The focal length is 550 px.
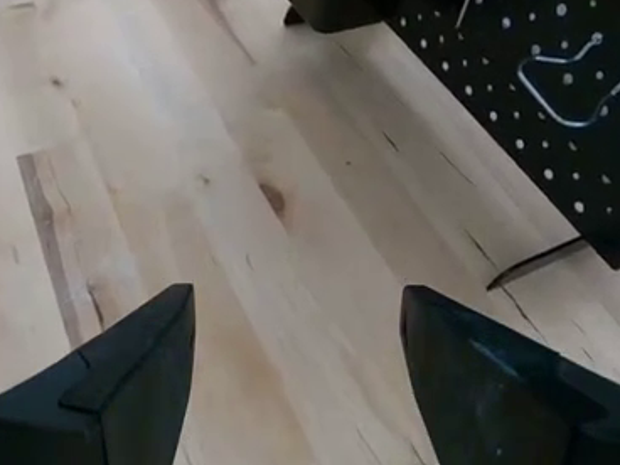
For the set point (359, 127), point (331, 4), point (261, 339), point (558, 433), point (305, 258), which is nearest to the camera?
point (558, 433)

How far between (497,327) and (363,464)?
0.190 meters

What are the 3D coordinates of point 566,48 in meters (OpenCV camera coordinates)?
(0.133, -0.097, 0.296)

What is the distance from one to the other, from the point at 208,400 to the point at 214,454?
2.4cm

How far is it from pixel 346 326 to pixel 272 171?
0.110m

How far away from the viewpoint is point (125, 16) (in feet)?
1.330

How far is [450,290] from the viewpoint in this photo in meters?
0.319

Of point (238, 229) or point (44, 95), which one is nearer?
point (238, 229)

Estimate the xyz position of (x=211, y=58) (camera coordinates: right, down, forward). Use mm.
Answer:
(-74, -130, 395)

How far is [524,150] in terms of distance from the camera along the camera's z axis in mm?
342

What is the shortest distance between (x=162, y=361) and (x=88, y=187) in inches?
10.33

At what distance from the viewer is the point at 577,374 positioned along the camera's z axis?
7.4 centimetres

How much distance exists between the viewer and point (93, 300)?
27.3 centimetres

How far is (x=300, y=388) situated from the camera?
270 millimetres

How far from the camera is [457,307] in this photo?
0.098m

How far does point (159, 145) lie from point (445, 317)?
28.3 cm

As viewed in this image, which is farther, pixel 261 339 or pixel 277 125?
pixel 277 125

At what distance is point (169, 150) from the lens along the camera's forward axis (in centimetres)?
33.8

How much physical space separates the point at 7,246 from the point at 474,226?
0.273 m

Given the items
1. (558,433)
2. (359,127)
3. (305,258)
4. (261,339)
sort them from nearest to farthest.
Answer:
1. (558,433)
2. (261,339)
3. (305,258)
4. (359,127)

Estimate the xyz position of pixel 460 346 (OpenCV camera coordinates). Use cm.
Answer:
(2.2, 1.7, 8.5)

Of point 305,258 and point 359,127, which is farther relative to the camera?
point 359,127

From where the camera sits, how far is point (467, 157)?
38.2 cm
